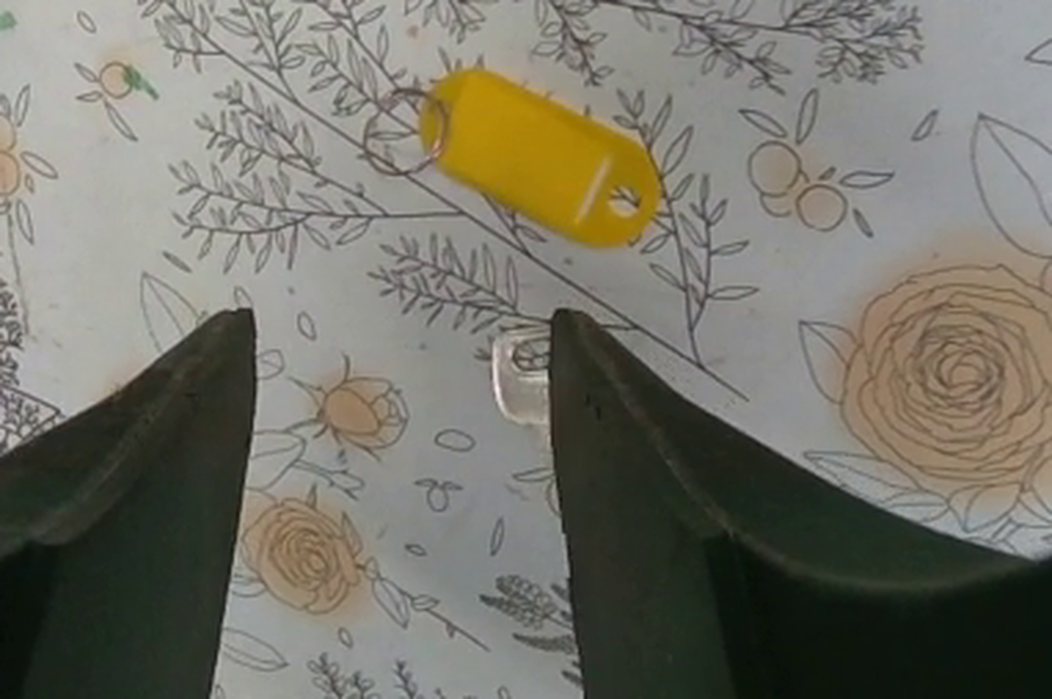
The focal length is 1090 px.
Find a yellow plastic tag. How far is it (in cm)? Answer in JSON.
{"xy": [508, 141], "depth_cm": 20.5}
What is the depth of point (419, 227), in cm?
21.9
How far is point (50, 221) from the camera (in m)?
0.254
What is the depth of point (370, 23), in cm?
21.6
